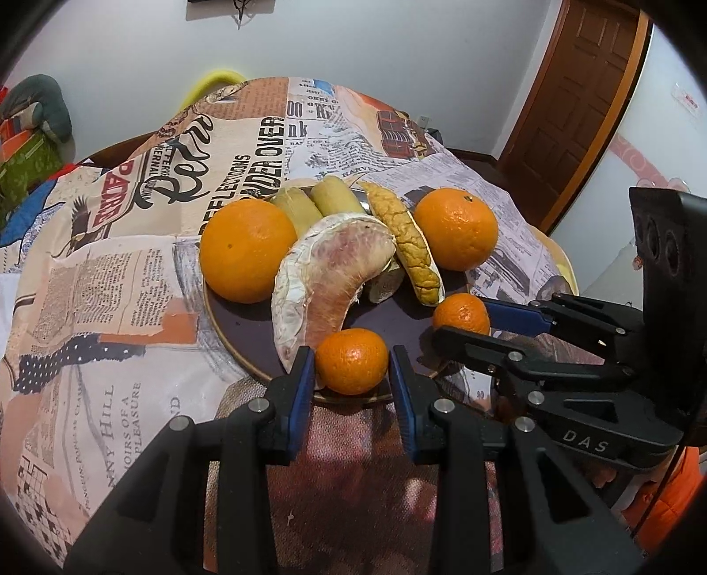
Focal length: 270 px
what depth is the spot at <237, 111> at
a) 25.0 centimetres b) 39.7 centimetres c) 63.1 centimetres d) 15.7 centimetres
b) 39.7 centimetres
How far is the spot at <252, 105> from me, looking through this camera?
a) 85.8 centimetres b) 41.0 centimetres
b) 41.0 centimetres
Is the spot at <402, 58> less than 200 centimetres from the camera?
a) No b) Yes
b) Yes
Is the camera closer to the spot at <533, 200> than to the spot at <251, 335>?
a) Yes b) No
b) No
